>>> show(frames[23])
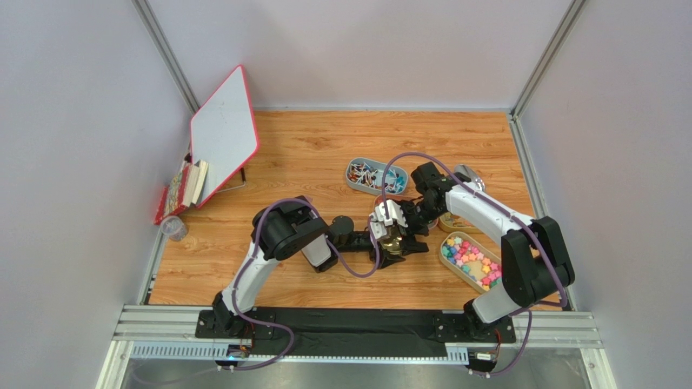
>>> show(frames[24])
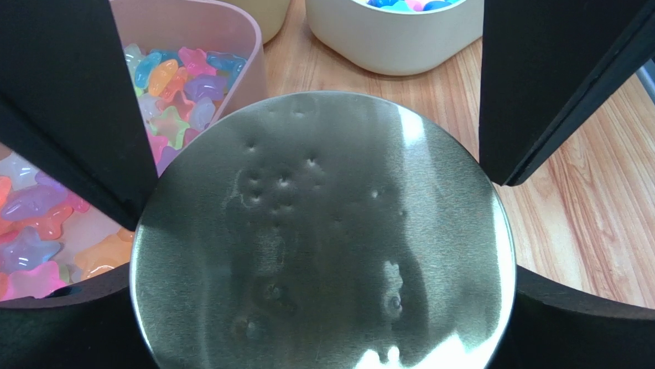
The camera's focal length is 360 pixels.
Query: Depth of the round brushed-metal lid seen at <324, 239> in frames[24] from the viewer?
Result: roughly 7.3 cm
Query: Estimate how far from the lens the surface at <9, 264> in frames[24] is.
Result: roughly 14.3 cm
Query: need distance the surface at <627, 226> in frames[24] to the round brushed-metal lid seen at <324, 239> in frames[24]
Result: roughly 15.6 cm
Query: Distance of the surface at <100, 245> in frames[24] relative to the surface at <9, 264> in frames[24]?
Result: roughly 4.5 cm
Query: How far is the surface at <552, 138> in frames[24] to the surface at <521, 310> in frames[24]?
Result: roughly 3.9 cm
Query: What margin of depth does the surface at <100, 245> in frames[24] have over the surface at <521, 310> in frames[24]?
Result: roughly 5.6 cm
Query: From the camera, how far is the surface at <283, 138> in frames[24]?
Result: roughly 8.2 cm
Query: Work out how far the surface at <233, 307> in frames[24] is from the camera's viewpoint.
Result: roughly 6.7 cm
